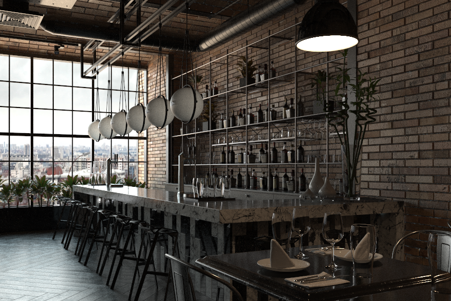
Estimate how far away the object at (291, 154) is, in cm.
593.9
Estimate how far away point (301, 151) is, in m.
5.77
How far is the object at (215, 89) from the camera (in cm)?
780.9
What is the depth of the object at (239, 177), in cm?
706.3
